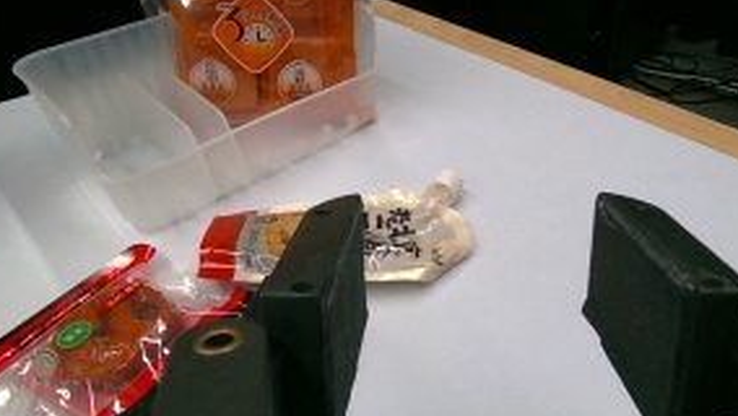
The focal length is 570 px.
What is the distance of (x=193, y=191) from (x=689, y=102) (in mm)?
1768

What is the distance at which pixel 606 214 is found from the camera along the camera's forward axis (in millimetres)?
90

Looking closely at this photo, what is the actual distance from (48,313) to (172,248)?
8.1 cm

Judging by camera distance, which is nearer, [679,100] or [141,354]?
[141,354]

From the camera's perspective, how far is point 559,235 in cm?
35.4

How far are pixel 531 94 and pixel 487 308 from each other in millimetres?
256

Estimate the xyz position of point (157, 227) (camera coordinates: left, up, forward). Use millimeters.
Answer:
(143, -13, 401)

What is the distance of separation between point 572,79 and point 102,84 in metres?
0.413

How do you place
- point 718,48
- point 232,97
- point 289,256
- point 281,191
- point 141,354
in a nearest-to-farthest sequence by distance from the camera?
point 289,256 < point 141,354 < point 281,191 < point 232,97 < point 718,48

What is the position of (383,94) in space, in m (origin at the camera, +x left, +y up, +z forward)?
(-0.014, 0.105, 0.525)

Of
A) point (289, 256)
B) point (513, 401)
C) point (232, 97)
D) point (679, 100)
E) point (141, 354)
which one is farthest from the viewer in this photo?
point (679, 100)

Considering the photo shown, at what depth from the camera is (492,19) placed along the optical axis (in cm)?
171.5

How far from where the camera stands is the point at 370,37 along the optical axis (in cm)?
45.6

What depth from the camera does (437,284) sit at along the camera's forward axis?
1.094 ft

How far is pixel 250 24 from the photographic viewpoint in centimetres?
44.6

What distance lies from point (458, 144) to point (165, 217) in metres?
0.222

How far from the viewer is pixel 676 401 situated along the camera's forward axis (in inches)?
2.77

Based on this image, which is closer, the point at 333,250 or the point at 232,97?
the point at 333,250

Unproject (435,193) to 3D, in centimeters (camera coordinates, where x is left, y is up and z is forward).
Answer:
(-4.5, 1.0, 37.7)

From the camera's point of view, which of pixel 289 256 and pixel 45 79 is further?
pixel 45 79

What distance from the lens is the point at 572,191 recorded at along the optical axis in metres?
0.387

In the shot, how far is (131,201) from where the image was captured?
37.8 cm

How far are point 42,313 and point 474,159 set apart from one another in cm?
29.3
